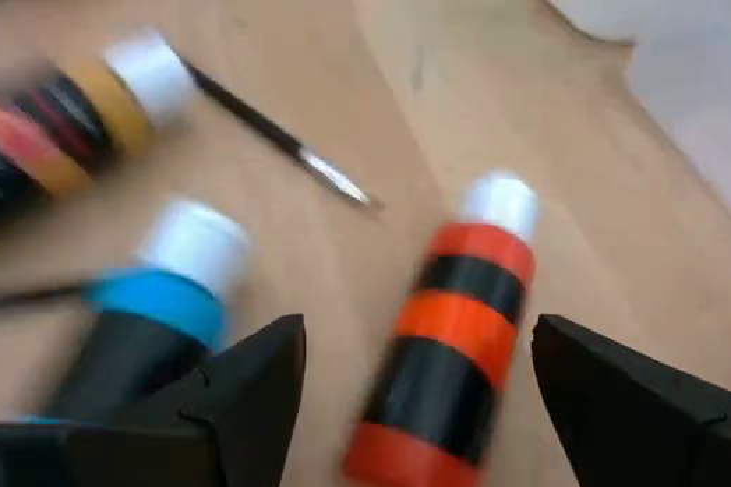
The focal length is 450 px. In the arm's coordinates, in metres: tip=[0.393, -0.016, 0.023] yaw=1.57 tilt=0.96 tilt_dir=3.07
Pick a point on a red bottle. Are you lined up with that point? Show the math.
Red bottle: at (448, 348)
Spot straight below the gripper: (411, 338)
Offset right in the picture ≈ 0.009 m
Offset up in the picture ≈ -0.003 m
Picture right, in the arm's axes = (cos(yaw), sin(yaw)) = (cos(1.57), sin(1.57)) = (0.001, 1.000)
Picture up, in the arm's axes = (-sin(yaw), cos(yaw)) = (-1.000, 0.001)
Move = offset right × picture right + offset up × picture up = 0.009 × (0.001, 1.000) + (-0.003) × (-1.000, 0.001) = (0.003, 0.009) m
Target = tip + move = (0.393, -0.016) + (0.003, 0.009) = (0.396, -0.007) m
Length of the move = √(0.003² + 0.009²) = 0.009 m
Lined up (within 0.02 m)? 0.009 < 0.02, so yes
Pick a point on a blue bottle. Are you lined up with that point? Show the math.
Blue bottle: at (163, 302)
Spot straight below the gripper: (411, 338)
Offset right in the picture ≈ -0.060 m
Offset up in the picture ≈ 0.004 m
Picture right, in the arm's axes = (cos(yaw), sin(yaw)) = (cos(1.57), sin(1.57)) = (0.001, 1.000)
Picture up, in the arm's axes = (-sin(yaw), cos(yaw)) = (-1.000, 0.001)
Move = offset right × picture right + offset up × picture up = -0.060 × (0.001, 1.000) + 0.004 × (-1.000, 0.001) = (-0.004, -0.060) m
Target = tip + move = (0.393, -0.016) + (-0.004, -0.060) = (0.389, -0.076) m
Length of the move = √((-0.004)² + (-0.060)²) = 0.060 m
Lined up (within 0.02 m)? 0.060 ≥ 0.02, so no
